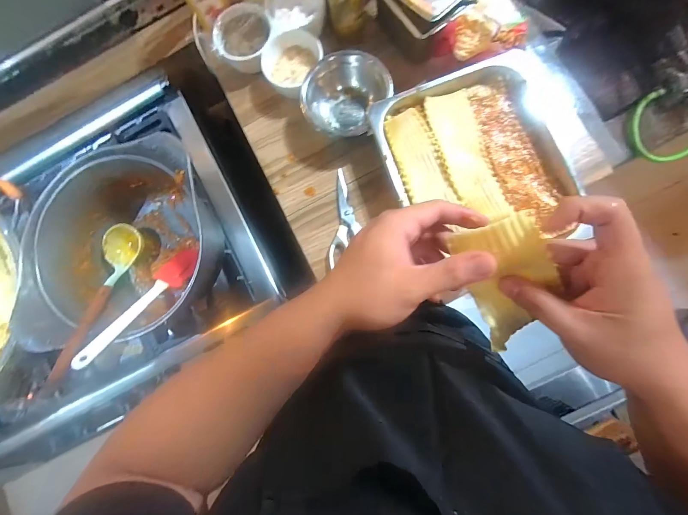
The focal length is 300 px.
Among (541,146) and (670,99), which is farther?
(670,99)

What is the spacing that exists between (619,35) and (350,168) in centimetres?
84.2

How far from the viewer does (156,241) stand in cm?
59.1

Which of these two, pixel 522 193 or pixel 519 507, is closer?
pixel 519 507

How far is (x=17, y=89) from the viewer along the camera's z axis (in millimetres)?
629

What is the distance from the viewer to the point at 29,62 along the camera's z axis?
1.965ft

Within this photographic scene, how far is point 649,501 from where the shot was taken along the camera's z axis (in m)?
0.167

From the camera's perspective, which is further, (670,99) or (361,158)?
(670,99)

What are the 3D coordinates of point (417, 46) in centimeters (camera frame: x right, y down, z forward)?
(13.8, -39.7, 57.0)

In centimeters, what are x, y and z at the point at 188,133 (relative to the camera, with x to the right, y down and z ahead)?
(-34.0, -27.1, 66.2)

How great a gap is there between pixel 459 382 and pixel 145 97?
2.590 feet

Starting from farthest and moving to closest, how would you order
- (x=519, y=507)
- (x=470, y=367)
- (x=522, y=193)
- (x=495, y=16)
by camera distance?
(x=495, y=16)
(x=522, y=193)
(x=470, y=367)
(x=519, y=507)

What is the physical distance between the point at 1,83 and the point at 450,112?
87.0cm

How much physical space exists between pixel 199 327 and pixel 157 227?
0.218 metres

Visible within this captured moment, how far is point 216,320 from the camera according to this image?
2.085 ft

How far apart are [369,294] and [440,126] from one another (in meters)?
0.389

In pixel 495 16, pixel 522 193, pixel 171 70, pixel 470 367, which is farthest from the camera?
pixel 171 70

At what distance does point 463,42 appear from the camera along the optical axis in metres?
0.544

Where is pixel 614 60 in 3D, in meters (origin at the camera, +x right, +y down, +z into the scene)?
(0.723, -0.525, 0.809)

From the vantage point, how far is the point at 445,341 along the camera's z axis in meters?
0.417

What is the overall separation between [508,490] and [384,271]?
153 mm

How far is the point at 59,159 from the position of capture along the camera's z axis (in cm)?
60.8

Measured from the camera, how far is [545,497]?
17.0 centimetres
